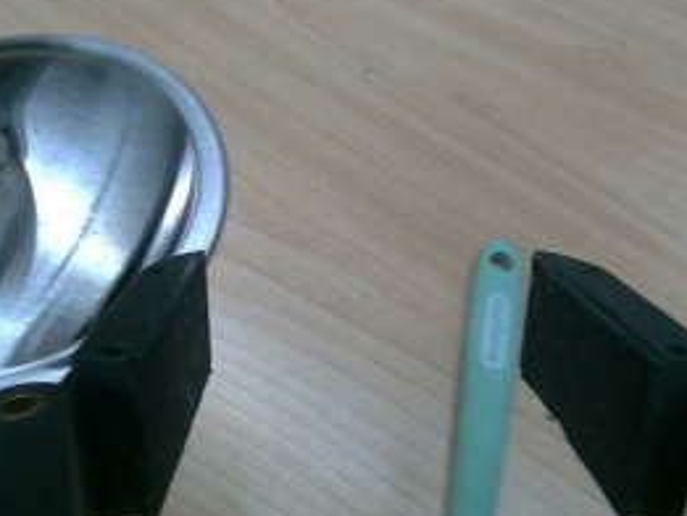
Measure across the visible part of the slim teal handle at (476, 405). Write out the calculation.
Real size ≈ 1.5 cm
Edges: (457, 403), (510, 409)
Apparent size = sqrt((510 - 457)^2 + (409 - 403)^2) = 53 px
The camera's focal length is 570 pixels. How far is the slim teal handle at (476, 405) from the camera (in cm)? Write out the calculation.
Depth = focal length * real size / apparent size = 570 * 1.5 / 53 = 16.1 cm
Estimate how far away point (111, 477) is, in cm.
7.2
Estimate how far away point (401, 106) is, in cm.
21.7
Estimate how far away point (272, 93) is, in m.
0.217
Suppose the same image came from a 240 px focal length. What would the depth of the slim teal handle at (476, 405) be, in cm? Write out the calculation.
Depth = focal length * real size / apparent size = 240 * 1.5 / 53 = 6.8 cm
